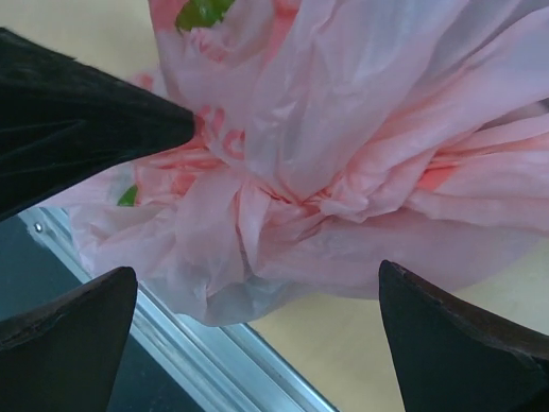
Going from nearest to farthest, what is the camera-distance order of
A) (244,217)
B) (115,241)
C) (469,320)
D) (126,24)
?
(469,320) < (244,217) < (115,241) < (126,24)

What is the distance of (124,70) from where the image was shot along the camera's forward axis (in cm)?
29.0

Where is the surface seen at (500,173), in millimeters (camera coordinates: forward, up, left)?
(133, 10, -71)

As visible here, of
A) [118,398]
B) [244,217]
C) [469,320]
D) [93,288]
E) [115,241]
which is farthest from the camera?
[118,398]

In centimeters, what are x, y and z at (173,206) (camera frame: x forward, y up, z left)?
(18.0, 0.0, 4.4)

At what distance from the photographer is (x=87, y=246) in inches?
7.75

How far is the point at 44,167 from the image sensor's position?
12.2 centimetres

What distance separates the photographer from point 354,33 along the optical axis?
4.80 inches

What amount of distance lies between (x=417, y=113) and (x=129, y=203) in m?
0.125

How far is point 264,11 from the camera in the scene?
0.143 metres

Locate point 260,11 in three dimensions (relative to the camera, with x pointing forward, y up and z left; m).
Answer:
(0.143, 0.066, 0.005)

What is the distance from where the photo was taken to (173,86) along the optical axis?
0.527 ft

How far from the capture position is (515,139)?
13.4cm

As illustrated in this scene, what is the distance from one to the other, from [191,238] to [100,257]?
0.055 metres

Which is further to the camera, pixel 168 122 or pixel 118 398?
pixel 118 398

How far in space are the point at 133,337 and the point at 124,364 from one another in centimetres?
3.2

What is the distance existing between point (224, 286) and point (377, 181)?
0.076 m

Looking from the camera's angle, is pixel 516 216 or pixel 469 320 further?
pixel 516 216

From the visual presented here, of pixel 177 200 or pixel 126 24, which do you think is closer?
pixel 177 200

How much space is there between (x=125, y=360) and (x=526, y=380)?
342 mm

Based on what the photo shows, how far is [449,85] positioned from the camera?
133mm

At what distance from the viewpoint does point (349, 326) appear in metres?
0.252

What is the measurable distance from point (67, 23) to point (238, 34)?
218mm
